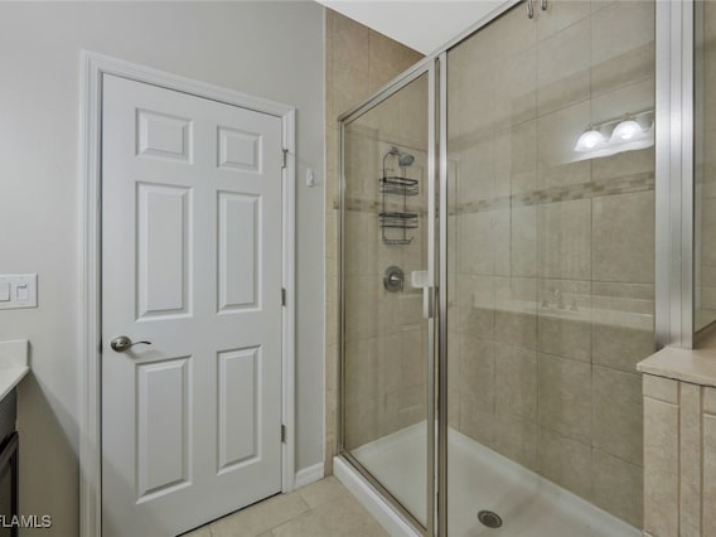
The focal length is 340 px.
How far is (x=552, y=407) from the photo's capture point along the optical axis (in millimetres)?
1600

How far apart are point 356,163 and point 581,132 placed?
1.12 m

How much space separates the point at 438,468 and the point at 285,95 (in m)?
2.00

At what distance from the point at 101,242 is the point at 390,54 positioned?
2.00 m

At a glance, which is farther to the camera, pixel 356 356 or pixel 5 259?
pixel 356 356

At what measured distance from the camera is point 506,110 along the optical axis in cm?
154

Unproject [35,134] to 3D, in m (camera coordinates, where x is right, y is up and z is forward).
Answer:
(-1.24, 0.52, 1.36)

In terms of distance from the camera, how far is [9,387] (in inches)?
46.3

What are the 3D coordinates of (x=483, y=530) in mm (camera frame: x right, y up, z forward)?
(545, -1131, 1467)

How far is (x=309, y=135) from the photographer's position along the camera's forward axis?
1972 mm

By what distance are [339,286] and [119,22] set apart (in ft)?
5.23

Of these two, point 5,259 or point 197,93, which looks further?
point 197,93

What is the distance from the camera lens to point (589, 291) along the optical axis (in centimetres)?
138

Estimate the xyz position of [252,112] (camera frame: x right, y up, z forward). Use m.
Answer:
(-0.54, 0.81, 1.79)

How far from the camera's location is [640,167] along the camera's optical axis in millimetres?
1138

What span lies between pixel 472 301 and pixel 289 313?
0.97 metres

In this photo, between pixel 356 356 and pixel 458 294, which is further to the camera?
pixel 356 356

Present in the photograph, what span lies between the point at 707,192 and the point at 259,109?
1818mm

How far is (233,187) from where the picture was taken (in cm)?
173

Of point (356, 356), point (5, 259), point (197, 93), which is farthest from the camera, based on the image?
point (356, 356)

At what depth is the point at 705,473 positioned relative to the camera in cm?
59

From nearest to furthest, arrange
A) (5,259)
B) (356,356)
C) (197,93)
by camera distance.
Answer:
(5,259) < (197,93) < (356,356)

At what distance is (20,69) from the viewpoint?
134cm
